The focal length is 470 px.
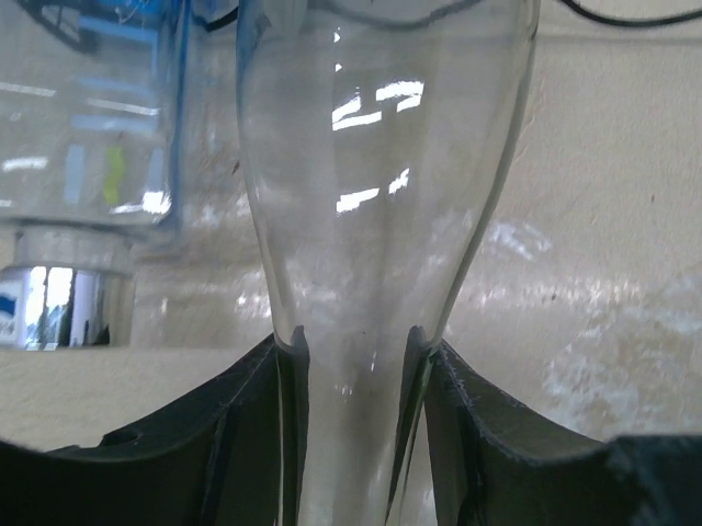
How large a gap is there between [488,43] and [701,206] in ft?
0.356

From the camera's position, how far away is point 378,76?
0.631 feet

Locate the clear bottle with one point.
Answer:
(382, 164)

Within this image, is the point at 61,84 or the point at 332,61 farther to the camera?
the point at 332,61

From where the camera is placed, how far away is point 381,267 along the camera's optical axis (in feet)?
0.607

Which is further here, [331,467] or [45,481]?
[331,467]

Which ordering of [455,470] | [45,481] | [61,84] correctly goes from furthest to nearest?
[61,84] → [455,470] → [45,481]

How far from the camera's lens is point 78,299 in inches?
4.99

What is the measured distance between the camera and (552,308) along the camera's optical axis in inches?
7.01

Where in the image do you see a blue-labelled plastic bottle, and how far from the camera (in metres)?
(53,144), 0.120 metres

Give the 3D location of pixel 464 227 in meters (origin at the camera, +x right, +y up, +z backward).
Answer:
(0.046, 0.014, -0.189)

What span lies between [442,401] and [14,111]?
123mm

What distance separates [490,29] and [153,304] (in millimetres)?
178

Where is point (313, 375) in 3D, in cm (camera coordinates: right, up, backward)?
(-1.4, -4.3, -18.0)

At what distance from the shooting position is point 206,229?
7.69 inches

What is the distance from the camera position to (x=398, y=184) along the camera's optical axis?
0.614 feet

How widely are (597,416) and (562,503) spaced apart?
5.86 inches

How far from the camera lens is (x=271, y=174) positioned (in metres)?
0.196

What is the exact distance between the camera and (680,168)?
18.0 centimetres
